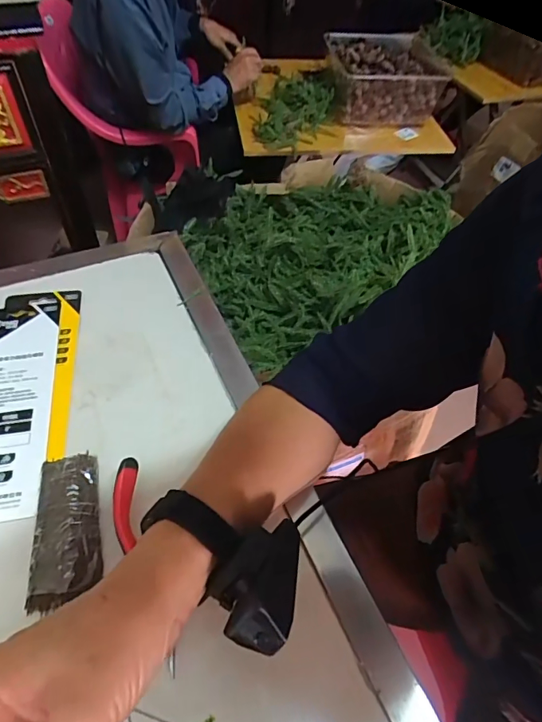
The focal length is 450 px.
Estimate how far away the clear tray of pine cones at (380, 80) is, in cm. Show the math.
Endpoints: (334, 77), (451, 77)
Real size ~ 33.3 cm
Apparent size = 451 - 334 = 117 px
Depth = focal length * real size / apparent size = 450 * 33.3 / 117 = 128.1 cm
